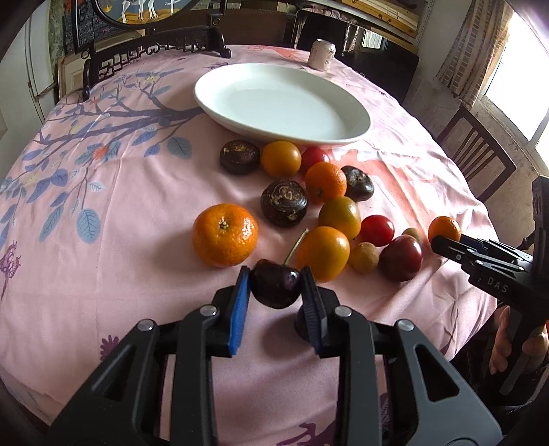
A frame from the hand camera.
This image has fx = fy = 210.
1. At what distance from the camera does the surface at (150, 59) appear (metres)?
It's roughly 0.382 metres from the lens.
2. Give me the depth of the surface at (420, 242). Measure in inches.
It's 6.6 inches away.
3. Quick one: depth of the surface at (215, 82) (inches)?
Looks like 10.4 inches.
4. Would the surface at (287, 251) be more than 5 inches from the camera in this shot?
Yes
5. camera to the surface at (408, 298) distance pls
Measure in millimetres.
Looks like 145 millimetres.
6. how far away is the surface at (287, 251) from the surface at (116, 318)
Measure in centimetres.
I'd say 14.1 centimetres.
